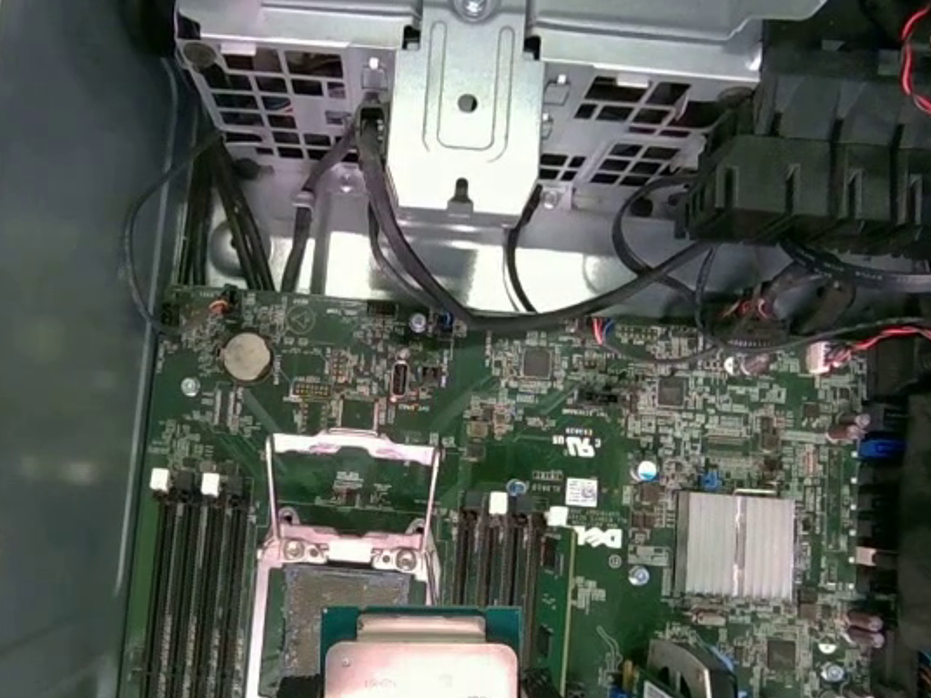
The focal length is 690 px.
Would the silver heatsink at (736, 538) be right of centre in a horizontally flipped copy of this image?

No

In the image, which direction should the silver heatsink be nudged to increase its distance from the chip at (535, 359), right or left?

Right

